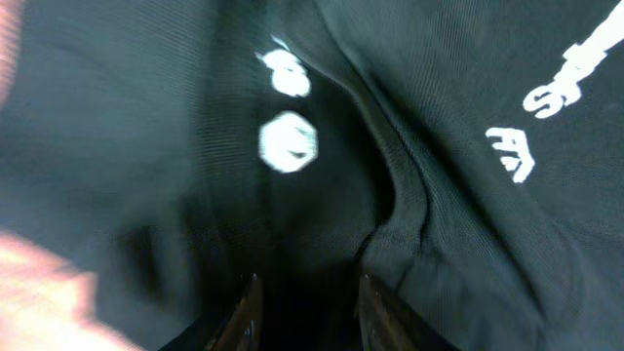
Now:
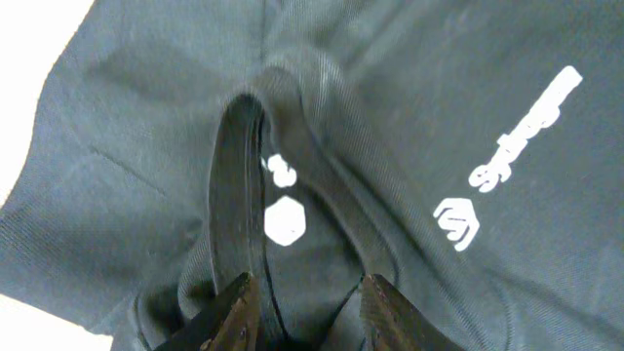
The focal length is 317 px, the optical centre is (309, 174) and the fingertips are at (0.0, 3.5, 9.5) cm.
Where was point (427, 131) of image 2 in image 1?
[473, 38]
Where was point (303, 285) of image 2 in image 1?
[314, 216]
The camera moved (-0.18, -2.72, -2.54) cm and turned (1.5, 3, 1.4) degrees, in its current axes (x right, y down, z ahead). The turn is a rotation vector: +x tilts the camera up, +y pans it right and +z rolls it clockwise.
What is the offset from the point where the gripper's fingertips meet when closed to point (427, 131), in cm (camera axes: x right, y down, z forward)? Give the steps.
Same point in image 1: (473, 38)
Lens distortion: small
Corrected for the turn = (473, 38) rotated by (-1.5, -3, -1.4) degrees = (448, 47)
Disparity in y = 47 − 131 = -84 px
Pixels from centre = 47 − 174 = -127 px
Depth = (focal length × move down − pixels from centre × move ahead) / disparity = (317 × (-2.72) − (-127) × (-2.54)) / (-84) = (-862.24 − 322.58) / (-84) = -1184.82 / (-84) = 14.1 cm
Right of the camera = (x − centre x) × depth / focal length = (427 − 309) × 14.1 / 317 = 5.2 cm
Down from the camera = (y − centre y) × depth / focal length = (131 − 174) × 14.1 / 317 = -1.9 cm
From the fingertips = (right, down, depth) − fingertips = (5.2, -1.9, 14.1) − (0.0, 3.5, 9.5) = (5.2, -5.4, 4.6) cm
Is that point where the fingertips would close? no
